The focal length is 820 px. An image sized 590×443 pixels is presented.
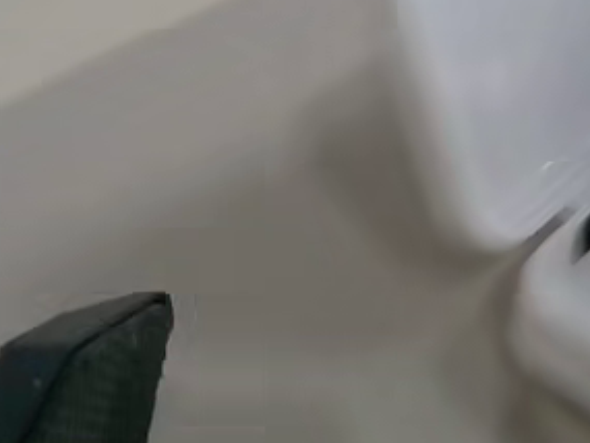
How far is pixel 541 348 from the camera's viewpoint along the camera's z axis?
17.3cm

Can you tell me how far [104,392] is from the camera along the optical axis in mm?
82

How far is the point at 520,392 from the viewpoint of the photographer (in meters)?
0.169

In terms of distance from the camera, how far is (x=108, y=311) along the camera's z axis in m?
0.092
